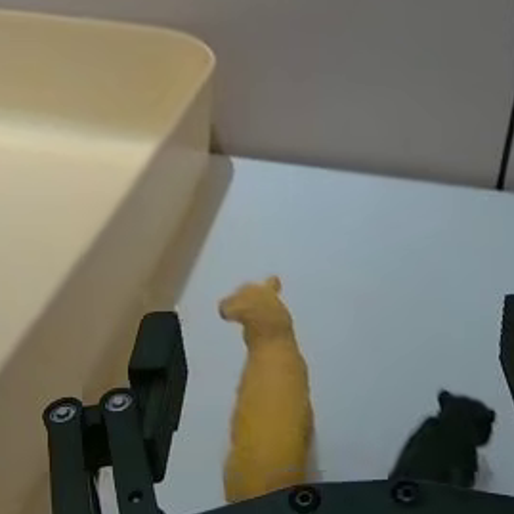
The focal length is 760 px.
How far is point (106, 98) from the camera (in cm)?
47.1
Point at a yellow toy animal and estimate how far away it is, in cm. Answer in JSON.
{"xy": [268, 388], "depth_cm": 25.7}
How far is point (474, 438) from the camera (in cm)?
30.9
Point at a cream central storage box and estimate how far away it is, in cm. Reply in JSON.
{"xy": [98, 71], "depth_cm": 46.3}
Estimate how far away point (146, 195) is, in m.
0.328
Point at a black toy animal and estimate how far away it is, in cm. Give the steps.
Location: (448, 440)
Opposite edges: (414, 432), (479, 455)
Size in pixels = √((479 − 414)² + (455 − 432)²) = 69 px
Real size ≈ 2.7 cm
Distance = focal length × real size / size in pixels = 760 × 2.7 / 69 = 29.7 cm
